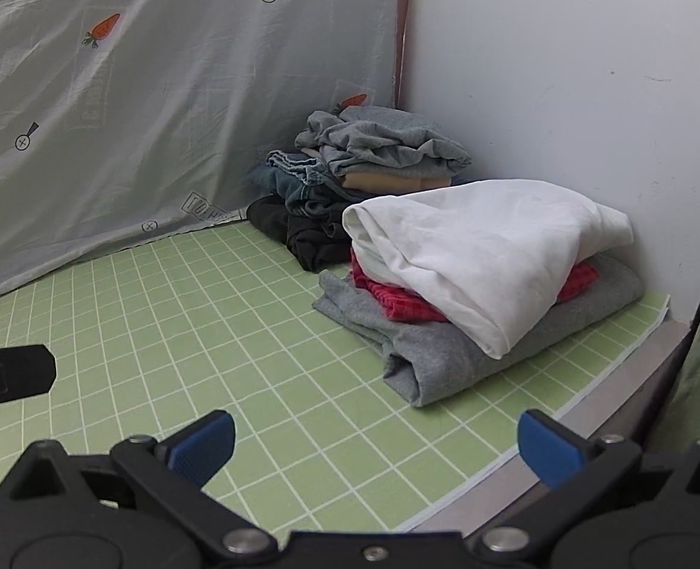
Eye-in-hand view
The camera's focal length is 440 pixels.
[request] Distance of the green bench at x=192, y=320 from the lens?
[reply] approximately 51.9 cm
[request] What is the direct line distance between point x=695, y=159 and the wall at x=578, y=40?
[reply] approximately 22.9 cm
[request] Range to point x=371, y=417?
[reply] approximately 37.3 cm
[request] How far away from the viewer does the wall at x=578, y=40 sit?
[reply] approximately 48.7 cm
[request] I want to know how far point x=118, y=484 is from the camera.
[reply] approximately 7.6 cm
